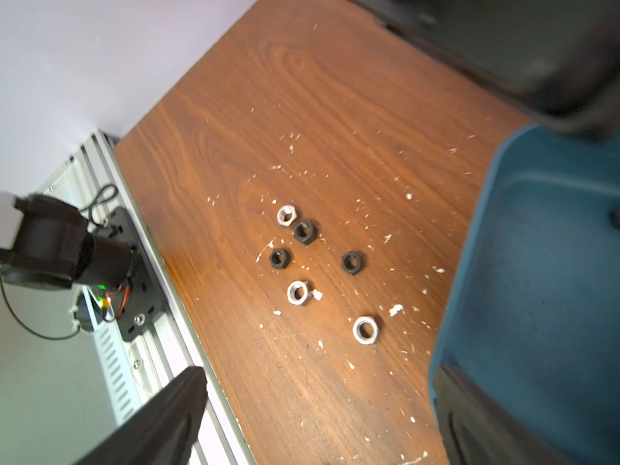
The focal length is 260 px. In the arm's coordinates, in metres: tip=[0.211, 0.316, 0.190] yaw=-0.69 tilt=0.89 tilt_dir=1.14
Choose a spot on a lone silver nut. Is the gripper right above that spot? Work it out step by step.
Lone silver nut: pixel (365, 329)
Spot straight below the gripper: (371, 362)
Gap right in the image ≈ -0.004 m
Gap up in the image ≈ 0.028 m
Image right, in the arm's axes = (cos(yaw), sin(yaw)) = (cos(-0.69), sin(-0.69)) = (0.771, -0.637)
Image up, in the arm's axes = (-sin(yaw), cos(yaw)) = (0.637, 0.771)
Move = gap right · image right + gap up · image up = -0.004 · (0.771, -0.637) + 0.028 · (0.637, 0.771) = (0.015, 0.024) m
Goal = tip + move = (0.211, 0.316) + (0.015, 0.024) = (0.226, 0.340) m
Distance to move = √(0.015² + 0.024²) = 0.028 m
Lined up (within 0.02 m)? 0.028 ≥ 0.02, so no
